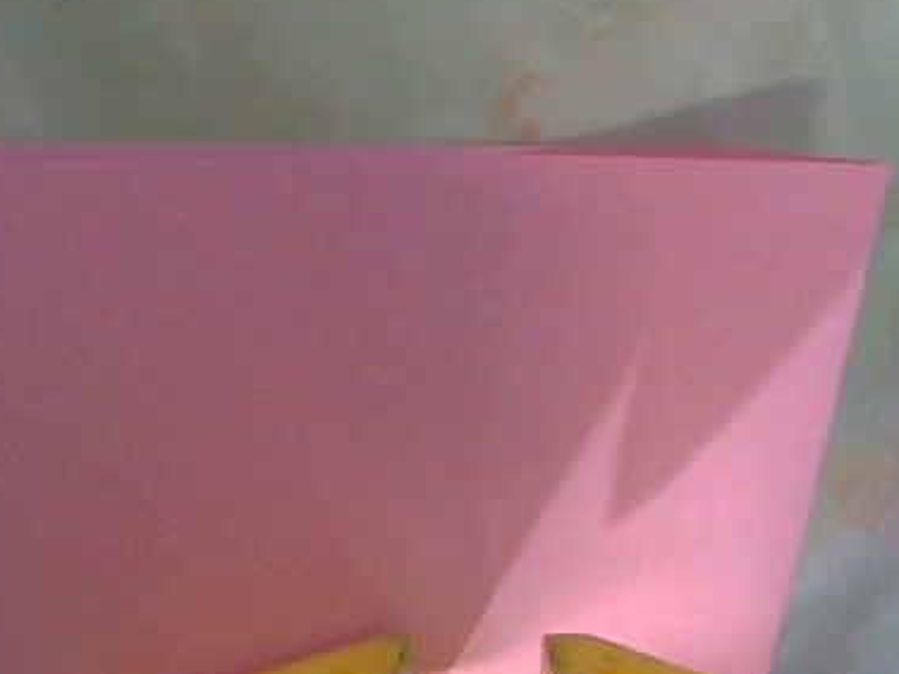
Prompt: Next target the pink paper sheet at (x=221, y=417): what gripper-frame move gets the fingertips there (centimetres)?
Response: left: 1.9, up: 3.3 and back: 1.1

